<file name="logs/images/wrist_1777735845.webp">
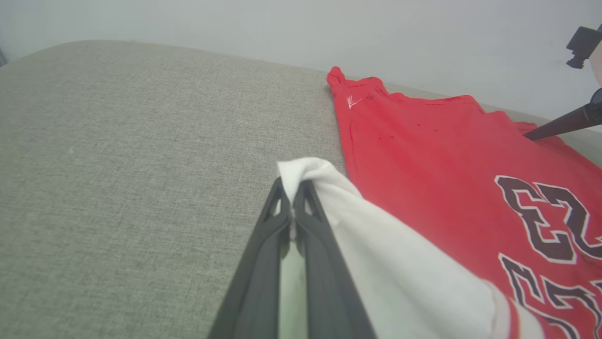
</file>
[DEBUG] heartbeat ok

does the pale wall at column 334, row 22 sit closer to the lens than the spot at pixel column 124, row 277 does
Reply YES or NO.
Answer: NO.
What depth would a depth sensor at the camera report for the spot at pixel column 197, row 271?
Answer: Roughly 0.131 meters.
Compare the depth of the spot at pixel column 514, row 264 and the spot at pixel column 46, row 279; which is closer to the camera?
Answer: The spot at pixel column 46, row 279.
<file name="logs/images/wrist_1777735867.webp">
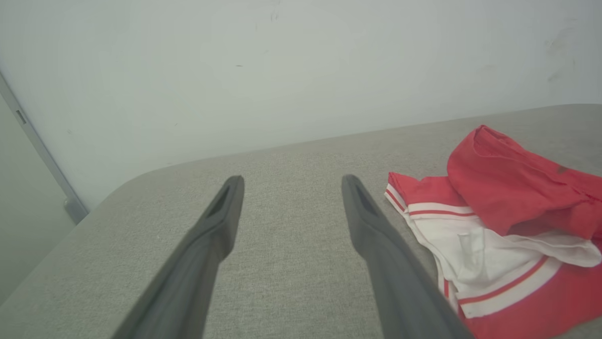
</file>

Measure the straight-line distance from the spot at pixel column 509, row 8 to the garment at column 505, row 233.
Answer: Roughly 0.668 meters.
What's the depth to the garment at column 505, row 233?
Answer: Roughly 0.204 meters.
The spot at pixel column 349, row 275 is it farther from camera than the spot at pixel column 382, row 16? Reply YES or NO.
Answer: NO.
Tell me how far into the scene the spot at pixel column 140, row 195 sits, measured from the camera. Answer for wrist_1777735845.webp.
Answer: Roughly 0.155 meters.
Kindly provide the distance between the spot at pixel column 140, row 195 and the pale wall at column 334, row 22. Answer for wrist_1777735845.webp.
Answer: Roughly 0.468 meters.
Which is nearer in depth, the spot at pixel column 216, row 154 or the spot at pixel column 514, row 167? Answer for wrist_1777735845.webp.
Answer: The spot at pixel column 216, row 154.
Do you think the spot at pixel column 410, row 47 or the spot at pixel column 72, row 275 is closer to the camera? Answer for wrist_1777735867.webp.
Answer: The spot at pixel column 72, row 275.
